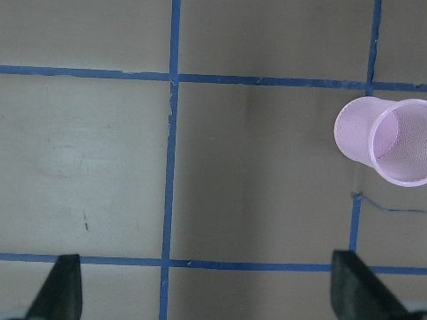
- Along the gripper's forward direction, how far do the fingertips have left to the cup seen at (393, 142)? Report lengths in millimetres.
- about 354 millimetres
